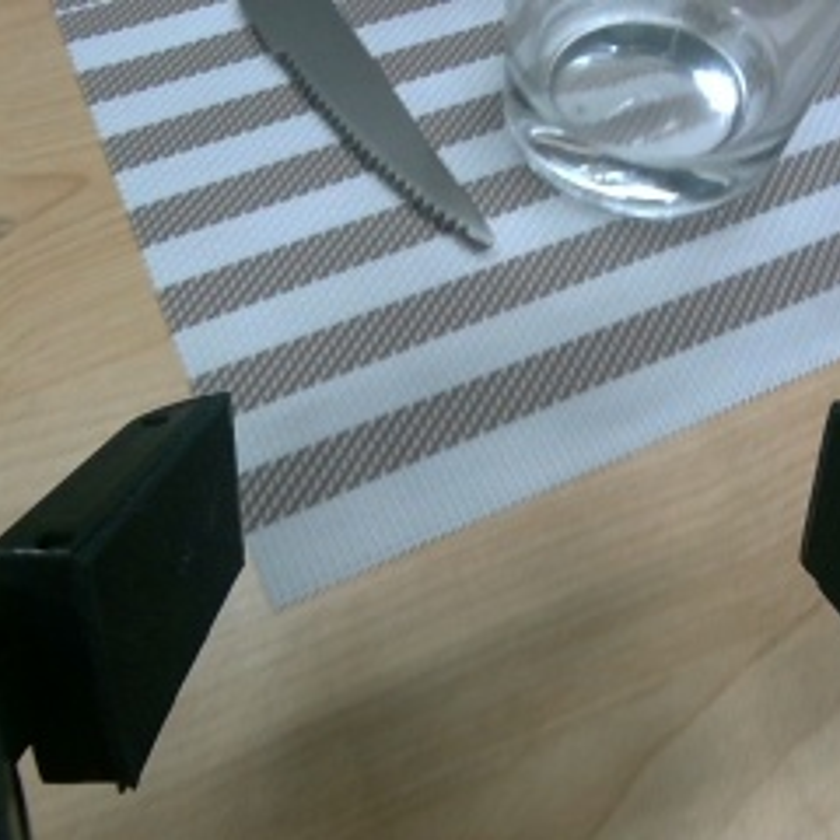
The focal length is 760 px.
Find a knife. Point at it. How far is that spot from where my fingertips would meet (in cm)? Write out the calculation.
Where the fingertips would meet: pixel (519, 470), depth ≈ 11.4 cm
Knife: pixel (369, 106), depth ≈ 17.4 cm
Forward = object depth - fingertip depth = 17.4 - 11.4 = 6.0 cm
Right of the fingertips ≈ -2.9 cm
Down from the fingertips ≈ -8.0 cm
Distance = sqrt(forward^2 + right^2 + down^2) = sqrt(6.0^2 + (-2.9)^2 + (-8.0)^2) = 10.4 cm
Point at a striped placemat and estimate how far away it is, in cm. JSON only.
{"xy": [449, 351], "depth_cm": 15.0}
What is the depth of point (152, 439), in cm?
8.4
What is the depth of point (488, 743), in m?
0.122
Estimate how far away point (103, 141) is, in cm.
17.2
